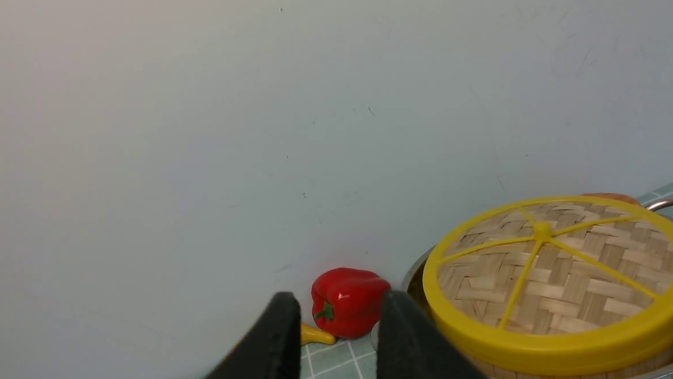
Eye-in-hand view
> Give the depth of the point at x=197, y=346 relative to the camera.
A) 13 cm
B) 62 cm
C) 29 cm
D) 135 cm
B) 62 cm
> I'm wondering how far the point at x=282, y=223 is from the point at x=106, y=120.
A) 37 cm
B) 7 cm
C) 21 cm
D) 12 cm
C) 21 cm
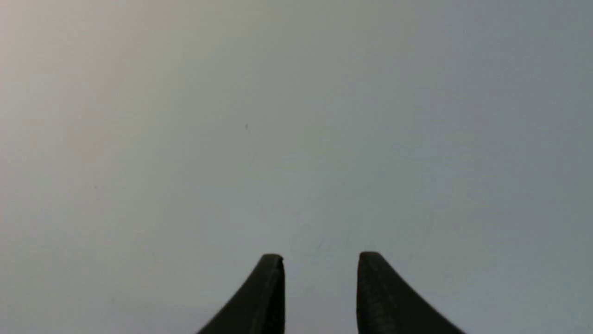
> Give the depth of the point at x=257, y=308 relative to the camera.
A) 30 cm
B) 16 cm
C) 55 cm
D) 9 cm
D) 9 cm
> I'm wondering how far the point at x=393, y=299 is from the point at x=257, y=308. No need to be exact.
3 cm.
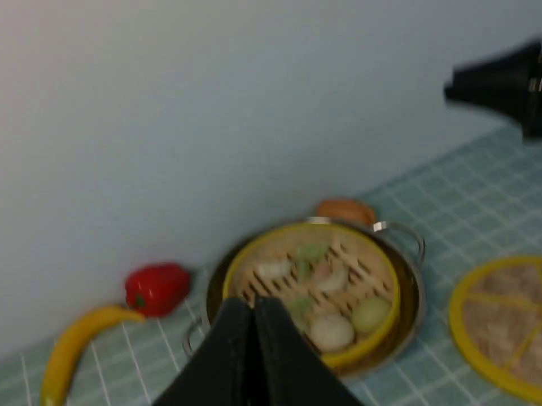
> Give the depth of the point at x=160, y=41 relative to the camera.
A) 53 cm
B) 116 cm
A) 53 cm
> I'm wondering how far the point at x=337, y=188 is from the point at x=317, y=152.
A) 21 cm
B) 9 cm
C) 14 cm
B) 9 cm
